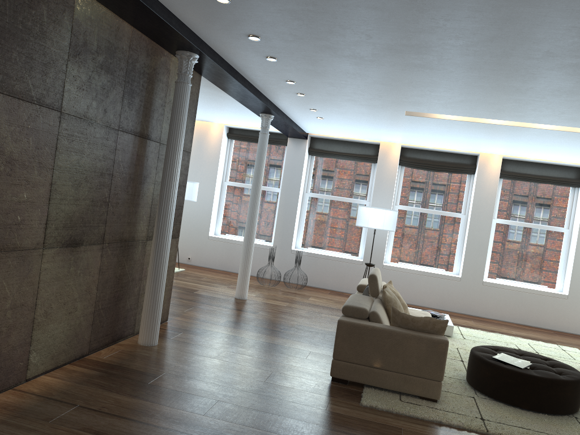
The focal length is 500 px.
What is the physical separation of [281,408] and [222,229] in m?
7.11

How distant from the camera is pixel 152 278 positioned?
16.1ft

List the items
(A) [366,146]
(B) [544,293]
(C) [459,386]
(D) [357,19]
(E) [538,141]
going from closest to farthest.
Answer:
(D) [357,19], (C) [459,386], (E) [538,141], (B) [544,293], (A) [366,146]

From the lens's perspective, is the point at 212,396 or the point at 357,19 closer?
the point at 357,19

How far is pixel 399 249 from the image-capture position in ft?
32.7

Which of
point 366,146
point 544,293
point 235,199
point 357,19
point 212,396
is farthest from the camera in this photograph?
point 235,199

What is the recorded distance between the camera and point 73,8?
3613 mm

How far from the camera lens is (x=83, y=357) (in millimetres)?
4377

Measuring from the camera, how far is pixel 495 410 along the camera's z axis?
4.48 m

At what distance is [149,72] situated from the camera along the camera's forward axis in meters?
4.74

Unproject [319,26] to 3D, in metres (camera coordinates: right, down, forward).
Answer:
(0.23, -1.50, 3.95)

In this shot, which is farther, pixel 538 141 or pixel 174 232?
pixel 538 141

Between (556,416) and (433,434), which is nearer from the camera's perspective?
(433,434)

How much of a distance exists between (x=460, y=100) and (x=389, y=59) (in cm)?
150

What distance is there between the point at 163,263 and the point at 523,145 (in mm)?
5864

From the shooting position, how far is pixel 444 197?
9.81 meters

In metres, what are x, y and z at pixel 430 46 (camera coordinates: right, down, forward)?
(1.13, -1.37, 4.03)

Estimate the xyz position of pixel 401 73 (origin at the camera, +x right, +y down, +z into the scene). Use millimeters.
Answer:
(1090, -1406, 4918)

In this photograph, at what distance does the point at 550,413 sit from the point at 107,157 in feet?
14.9

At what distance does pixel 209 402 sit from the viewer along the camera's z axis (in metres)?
3.82

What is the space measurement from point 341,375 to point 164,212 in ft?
7.49

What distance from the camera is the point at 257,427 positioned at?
11.5ft

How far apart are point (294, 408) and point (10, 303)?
7.24ft
